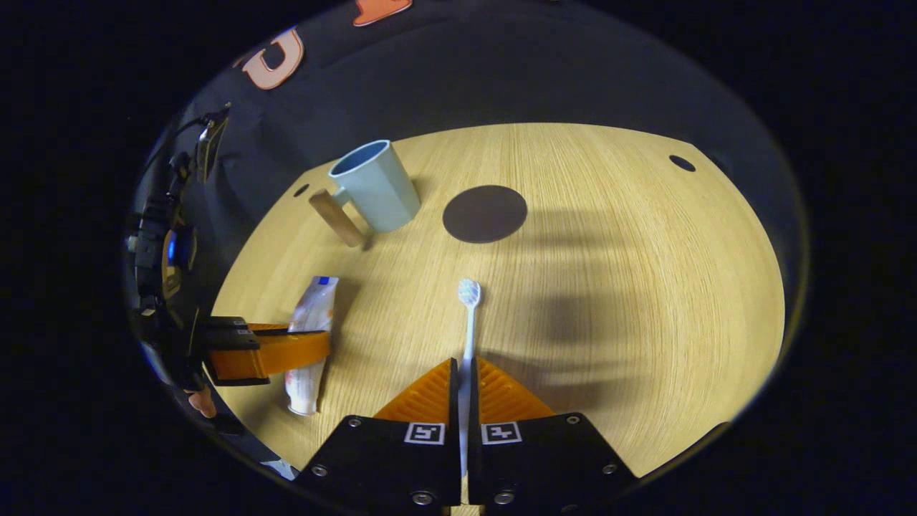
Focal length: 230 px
Question: How wide does the hand have to open to take the dark round coaster at (485, 212)?
a: 4 in b: 12 in c: 5 in d: 8 in
Answer: a

Question: Of the dark round coaster at (485, 212) and the white toothbrush at (469, 289), which lies nearer to the camera?
a: the white toothbrush b: the dark round coaster
Answer: a

Question: how far away is the light blue cup at (367, 173) from the camera in this shot
a: 33 in b: 15 in c: 7 in
Answer: c

